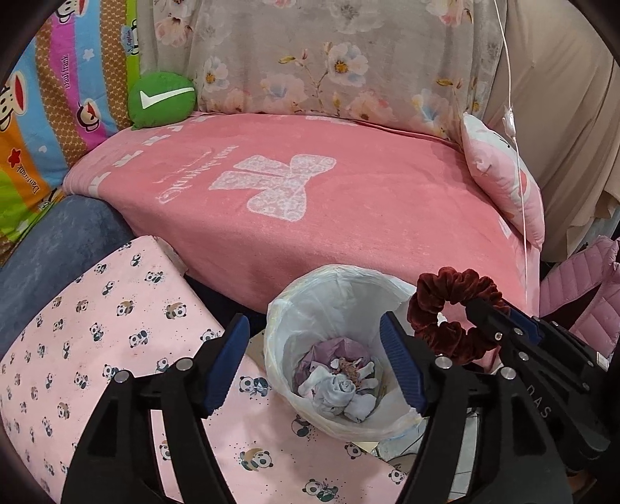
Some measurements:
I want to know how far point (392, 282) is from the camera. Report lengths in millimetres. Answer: It's roughly 343 mm from the lens.
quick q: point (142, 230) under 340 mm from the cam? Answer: No
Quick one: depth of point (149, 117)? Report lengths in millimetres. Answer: The camera is 753 mm from point (149, 117).
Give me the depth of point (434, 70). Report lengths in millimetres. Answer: 557 mm, roughly.
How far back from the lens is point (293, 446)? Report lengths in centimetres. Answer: Maybe 19.4 cm.
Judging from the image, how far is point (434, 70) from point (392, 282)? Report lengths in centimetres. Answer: Roughly 76.1 cm in a straight line.
